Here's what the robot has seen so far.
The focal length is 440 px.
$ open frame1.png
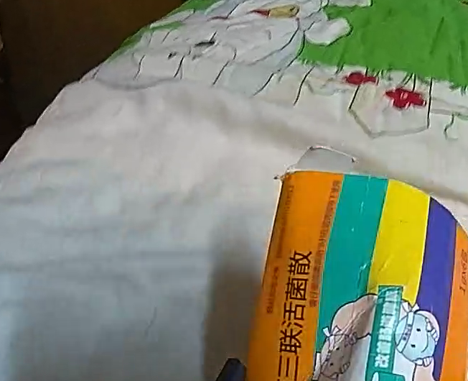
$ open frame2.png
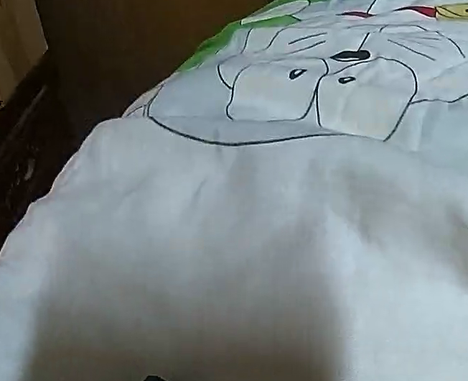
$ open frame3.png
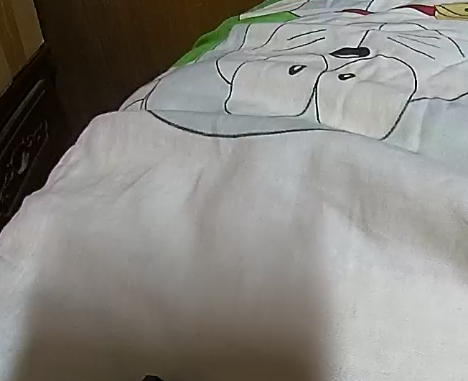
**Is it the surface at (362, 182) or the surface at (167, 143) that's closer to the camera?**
The surface at (362, 182)

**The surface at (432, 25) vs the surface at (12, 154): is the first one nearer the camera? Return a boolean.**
True

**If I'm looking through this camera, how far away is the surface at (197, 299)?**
Around 0.123 metres

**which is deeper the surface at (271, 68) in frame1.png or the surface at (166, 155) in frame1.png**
The surface at (271, 68) in frame1.png

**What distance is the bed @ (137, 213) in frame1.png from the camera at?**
Around 0.241 metres

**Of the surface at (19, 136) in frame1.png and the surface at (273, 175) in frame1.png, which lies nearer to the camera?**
The surface at (273, 175) in frame1.png

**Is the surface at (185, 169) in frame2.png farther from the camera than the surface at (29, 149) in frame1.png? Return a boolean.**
False

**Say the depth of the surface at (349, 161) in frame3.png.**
Around 0.135 metres

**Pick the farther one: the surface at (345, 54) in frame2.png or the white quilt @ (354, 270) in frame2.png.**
The surface at (345, 54) in frame2.png

